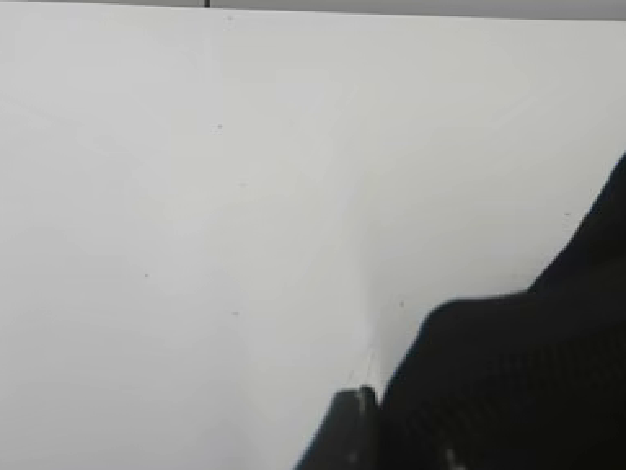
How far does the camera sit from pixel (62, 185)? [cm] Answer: Approximately 33.8 cm.
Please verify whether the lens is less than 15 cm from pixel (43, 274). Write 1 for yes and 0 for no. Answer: 0
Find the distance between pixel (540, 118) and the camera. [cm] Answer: Approximately 39.7 cm.
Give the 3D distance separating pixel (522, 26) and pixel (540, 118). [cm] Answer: Approximately 7.2 cm.
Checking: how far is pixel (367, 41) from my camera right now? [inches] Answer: Approximately 16.5 in.
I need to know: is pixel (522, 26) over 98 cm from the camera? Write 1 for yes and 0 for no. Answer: 0
